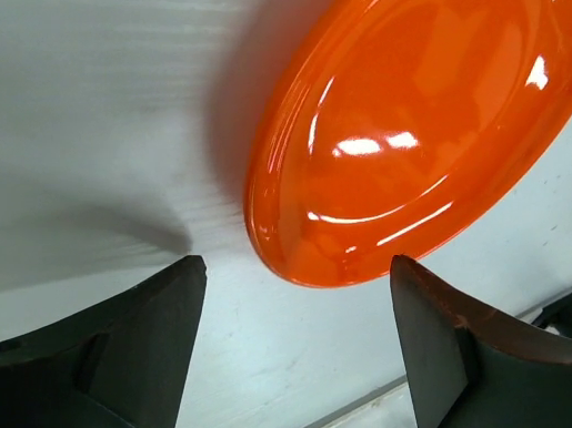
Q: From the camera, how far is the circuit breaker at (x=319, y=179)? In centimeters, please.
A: not in this picture
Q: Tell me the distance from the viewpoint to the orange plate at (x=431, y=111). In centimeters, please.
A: 15.5
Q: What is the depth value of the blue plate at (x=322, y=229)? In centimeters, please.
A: no blue plate in view
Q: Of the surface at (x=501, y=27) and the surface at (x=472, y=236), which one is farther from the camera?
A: surface at (x=472, y=236)
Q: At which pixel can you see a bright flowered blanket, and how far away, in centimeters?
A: bright flowered blanket not visible
